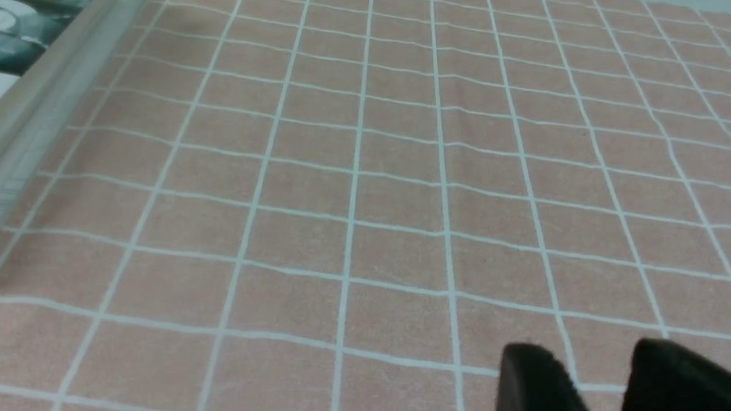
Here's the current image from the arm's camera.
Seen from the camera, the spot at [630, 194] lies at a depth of 403 millimetres.
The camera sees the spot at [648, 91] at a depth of 510 millimetres.
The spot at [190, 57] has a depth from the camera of 453 millimetres.
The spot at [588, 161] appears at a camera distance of 424 millimetres.
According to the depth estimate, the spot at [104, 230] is 316 millimetres from the camera.
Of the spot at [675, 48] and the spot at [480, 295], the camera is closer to the spot at [480, 295].
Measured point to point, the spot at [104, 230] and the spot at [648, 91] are 397 millimetres apart.
